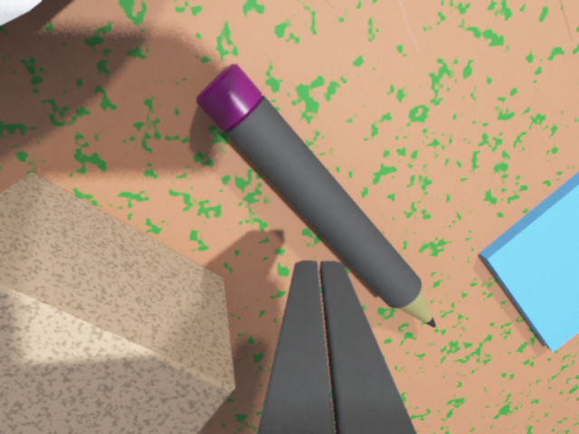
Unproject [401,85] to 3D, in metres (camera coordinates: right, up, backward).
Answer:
(0.035, 0.042, -0.130)

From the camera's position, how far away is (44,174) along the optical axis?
118 mm

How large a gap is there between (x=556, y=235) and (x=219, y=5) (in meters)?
0.145

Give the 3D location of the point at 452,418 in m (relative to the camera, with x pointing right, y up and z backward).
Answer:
(0.076, -0.093, -0.191)

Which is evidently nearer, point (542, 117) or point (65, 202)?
point (65, 202)

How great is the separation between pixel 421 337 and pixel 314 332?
0.341 feet

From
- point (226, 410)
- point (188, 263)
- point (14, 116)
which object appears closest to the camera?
point (14, 116)

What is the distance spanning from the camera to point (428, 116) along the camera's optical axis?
0.446ft

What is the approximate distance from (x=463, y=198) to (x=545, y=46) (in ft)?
0.182

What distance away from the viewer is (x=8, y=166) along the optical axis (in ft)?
0.380

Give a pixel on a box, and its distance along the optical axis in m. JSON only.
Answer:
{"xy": [103, 324], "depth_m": 0.084}

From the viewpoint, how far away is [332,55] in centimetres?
12.3

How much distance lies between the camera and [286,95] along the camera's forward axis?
0.408 ft

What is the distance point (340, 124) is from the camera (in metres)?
0.131

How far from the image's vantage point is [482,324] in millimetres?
174

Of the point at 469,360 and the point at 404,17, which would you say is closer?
the point at 404,17

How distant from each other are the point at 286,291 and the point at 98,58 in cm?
9.4

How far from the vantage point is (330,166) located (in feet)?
0.444

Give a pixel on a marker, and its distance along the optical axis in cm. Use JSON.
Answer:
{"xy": [311, 188], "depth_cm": 12.0}
